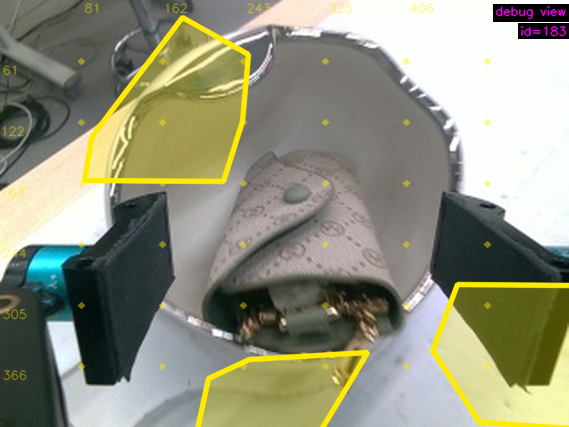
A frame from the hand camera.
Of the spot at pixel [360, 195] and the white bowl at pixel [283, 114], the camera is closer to the spot at pixel [360, 195].
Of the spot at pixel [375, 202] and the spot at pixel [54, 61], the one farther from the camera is the spot at pixel [54, 61].
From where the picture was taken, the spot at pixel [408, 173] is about 6.6 inches away.
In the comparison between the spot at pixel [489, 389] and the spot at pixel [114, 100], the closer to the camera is the spot at pixel [489, 389].
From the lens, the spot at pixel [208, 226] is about 7.3 inches away.
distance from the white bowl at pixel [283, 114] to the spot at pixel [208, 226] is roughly 2.5 inches
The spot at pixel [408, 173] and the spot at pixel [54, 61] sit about 57.3 inches from each other.
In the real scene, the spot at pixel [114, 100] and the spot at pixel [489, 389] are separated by 50.6 inches, point to point.
